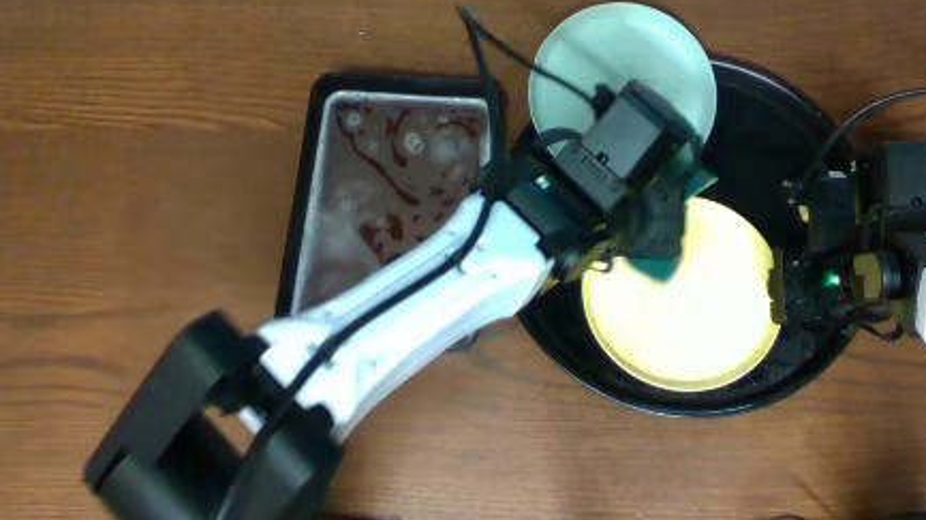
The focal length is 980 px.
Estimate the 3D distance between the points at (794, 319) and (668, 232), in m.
0.151
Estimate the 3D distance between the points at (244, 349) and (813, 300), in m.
0.516
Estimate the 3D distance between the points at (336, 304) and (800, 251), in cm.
45.8
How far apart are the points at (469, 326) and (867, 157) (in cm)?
36.3
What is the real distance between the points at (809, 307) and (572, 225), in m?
0.315
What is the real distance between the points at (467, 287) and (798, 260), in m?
0.385
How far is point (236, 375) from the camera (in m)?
0.472
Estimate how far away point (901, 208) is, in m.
0.700
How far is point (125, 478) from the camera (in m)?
0.459
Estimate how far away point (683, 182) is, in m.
0.724
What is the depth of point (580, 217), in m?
0.585
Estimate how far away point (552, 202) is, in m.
0.585
